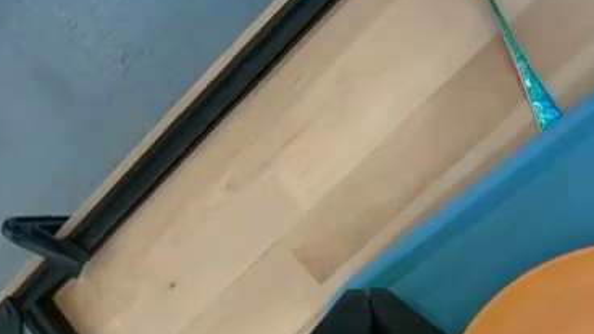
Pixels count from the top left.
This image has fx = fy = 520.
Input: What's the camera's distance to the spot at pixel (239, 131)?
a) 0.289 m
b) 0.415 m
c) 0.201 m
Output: b
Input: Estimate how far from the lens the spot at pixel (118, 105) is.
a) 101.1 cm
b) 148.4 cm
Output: b
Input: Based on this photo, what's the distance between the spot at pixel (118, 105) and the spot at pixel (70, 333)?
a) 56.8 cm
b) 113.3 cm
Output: b
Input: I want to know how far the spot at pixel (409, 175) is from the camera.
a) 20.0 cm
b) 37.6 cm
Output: b
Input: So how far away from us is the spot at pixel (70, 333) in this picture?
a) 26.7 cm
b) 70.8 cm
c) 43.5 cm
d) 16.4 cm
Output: c
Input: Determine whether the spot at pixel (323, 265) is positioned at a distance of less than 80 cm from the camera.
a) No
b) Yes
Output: b
